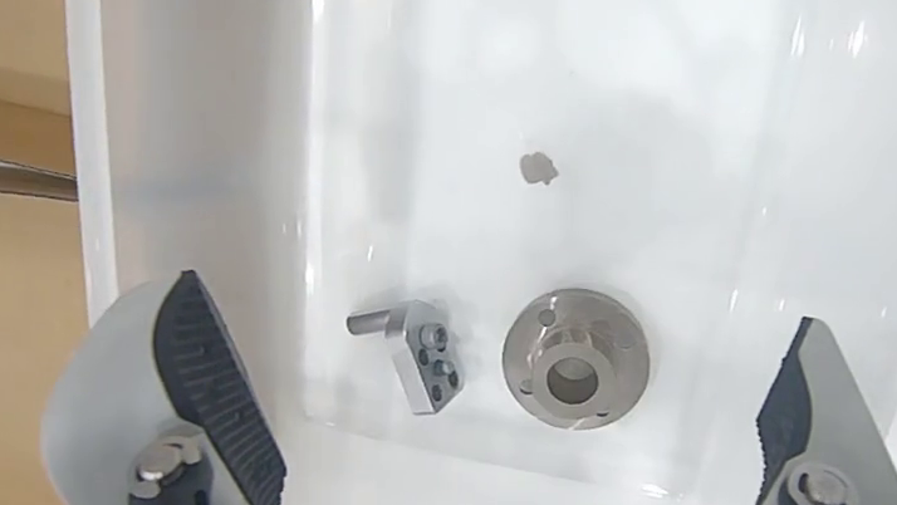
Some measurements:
- Not the length, the width: how wide is the flanged metal bushing?
- 2.1 in
